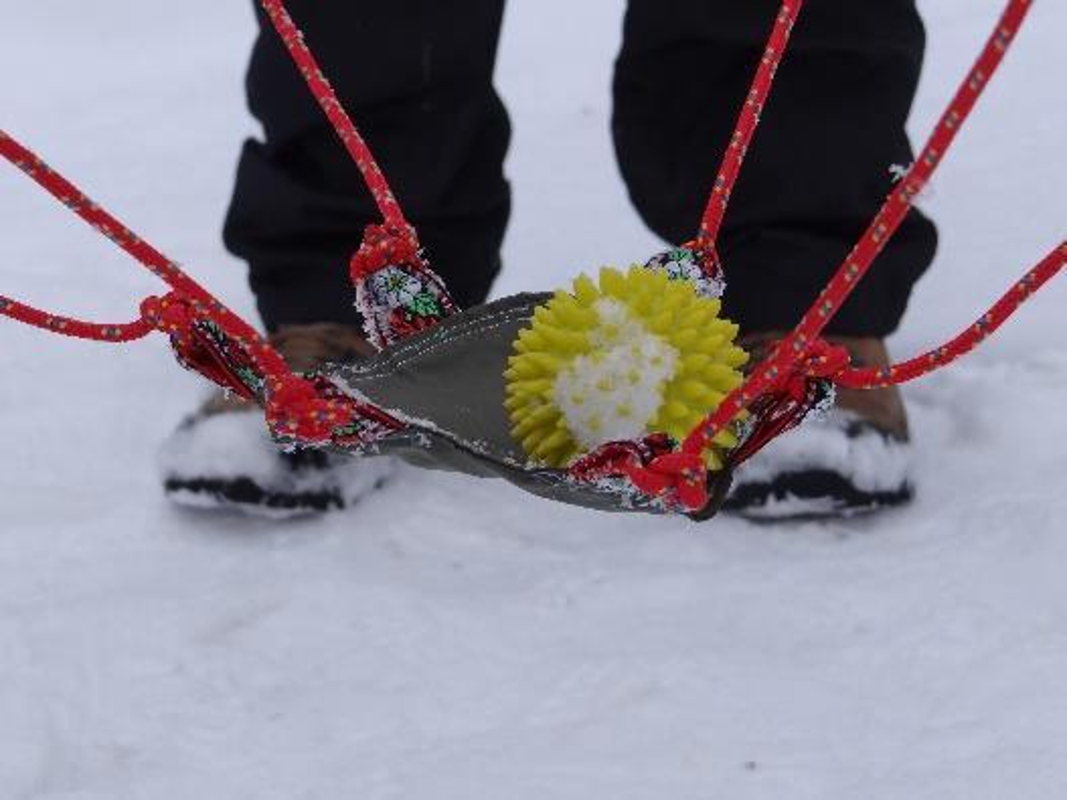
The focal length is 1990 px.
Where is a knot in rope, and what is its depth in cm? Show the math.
Pixel: (302, 412)
Opposite edges: (268, 393), (337, 428)
Span in pixels = sqrt((337 - 268)^2 + (428 - 393)^2) = 77 px
Actual span: about 2.6 cm
Distance from the camera = focal length * actual span / span in pixels = 1990 * 2.6 / 77 = 67.2 cm
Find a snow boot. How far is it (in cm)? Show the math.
Pixel: (250, 452)
Opposite edges: (183, 505), (373, 351)
Span in pixels = sqrt((373 - 183)^2 + (505 - 351)^2) = 245 px
Actual span: about 12.4 cm
Distance from the camera = focal length * actual span / span in pixels = 1990 * 12.4 / 245 = 100.7 cm
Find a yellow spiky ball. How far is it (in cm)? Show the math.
Pixel: (620, 365)
Opposite edges: (507, 400), (735, 333)
Span in pixels = sqrt((735 - 507)^2 + (400 - 333)^2) = 238 px
Actual span: about 8.9 cm
Distance from the camera = focal length * actual span / span in pixels = 1990 * 8.9 / 238 = 74.4 cm
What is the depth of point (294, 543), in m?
0.98
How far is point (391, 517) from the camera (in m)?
1.01
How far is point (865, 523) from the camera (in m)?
0.98
